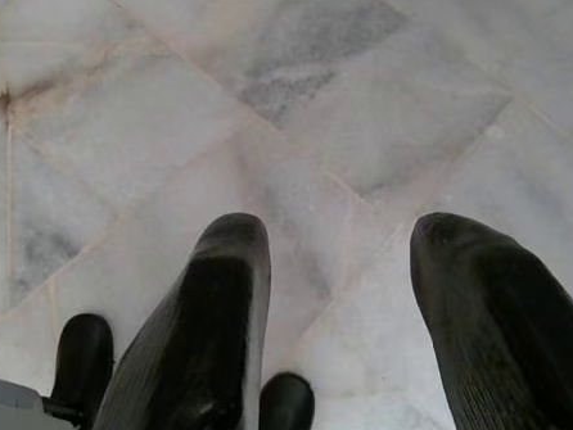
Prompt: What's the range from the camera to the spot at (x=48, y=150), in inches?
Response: 29.0

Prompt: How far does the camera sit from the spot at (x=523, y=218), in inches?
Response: 27.0

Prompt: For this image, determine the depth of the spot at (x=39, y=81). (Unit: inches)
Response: 30.1

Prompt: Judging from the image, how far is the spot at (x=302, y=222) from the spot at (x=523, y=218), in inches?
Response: 11.3

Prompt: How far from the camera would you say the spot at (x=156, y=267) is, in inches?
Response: 27.1

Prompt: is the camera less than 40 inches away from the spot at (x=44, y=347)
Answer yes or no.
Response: Yes.

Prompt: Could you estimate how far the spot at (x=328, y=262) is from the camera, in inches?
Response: 26.8

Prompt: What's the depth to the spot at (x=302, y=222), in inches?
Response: 27.4

